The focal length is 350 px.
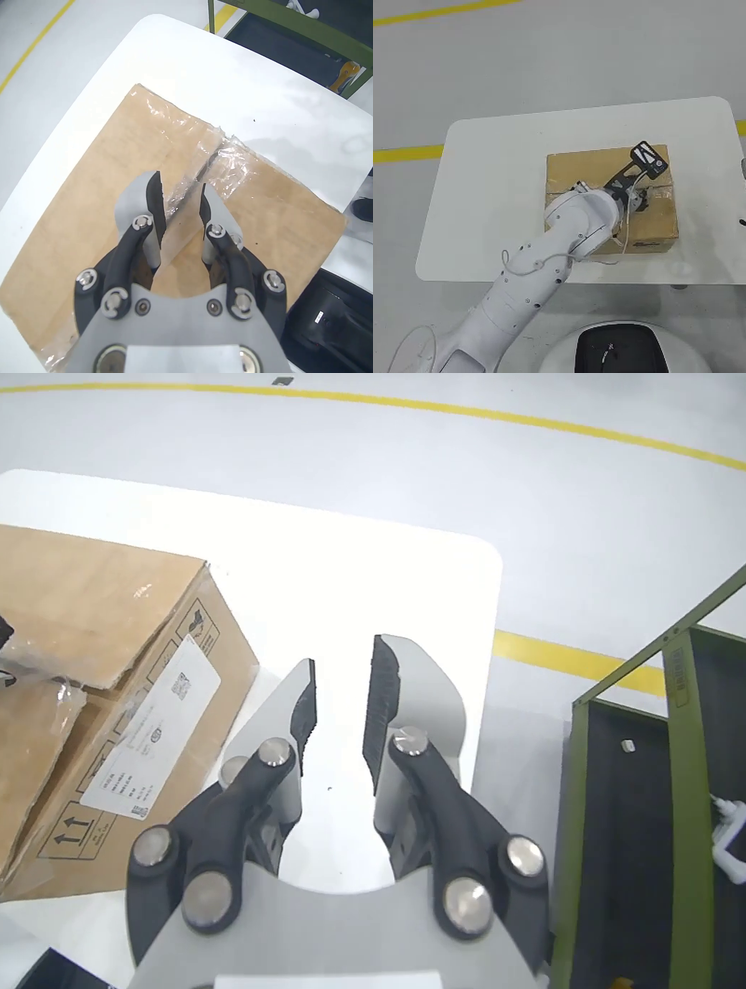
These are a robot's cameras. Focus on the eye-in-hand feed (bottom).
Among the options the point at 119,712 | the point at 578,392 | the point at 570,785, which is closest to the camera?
the point at 119,712

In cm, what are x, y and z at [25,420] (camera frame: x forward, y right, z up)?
(180.2, -224.8, 169.7)

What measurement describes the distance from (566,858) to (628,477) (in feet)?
5.710

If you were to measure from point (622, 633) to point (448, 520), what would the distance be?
2.497 ft

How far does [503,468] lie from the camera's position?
1.568 metres

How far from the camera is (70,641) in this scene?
213 millimetres

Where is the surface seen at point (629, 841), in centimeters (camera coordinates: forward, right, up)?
(77.2, 56.2, -35.4)

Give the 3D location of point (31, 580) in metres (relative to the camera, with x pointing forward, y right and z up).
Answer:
(0.241, -0.276, 0.081)

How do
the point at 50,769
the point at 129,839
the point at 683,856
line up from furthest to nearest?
the point at 683,856, the point at 129,839, the point at 50,769

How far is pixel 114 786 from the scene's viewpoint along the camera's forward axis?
0.212 m

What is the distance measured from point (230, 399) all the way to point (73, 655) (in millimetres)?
2401

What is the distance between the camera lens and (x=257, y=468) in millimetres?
1539

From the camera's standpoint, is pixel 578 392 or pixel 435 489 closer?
pixel 435 489

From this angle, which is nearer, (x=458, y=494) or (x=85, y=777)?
(x=85, y=777)

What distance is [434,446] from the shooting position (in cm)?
163.2

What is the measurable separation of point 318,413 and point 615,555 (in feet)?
5.345

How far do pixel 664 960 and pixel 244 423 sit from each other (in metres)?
2.558

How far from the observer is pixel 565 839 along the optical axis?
0.778m

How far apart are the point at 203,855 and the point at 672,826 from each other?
1054 mm

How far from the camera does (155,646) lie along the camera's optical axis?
218mm

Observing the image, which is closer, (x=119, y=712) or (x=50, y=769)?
(x=50, y=769)

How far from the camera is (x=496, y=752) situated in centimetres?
97.0

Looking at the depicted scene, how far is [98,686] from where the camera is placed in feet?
0.634
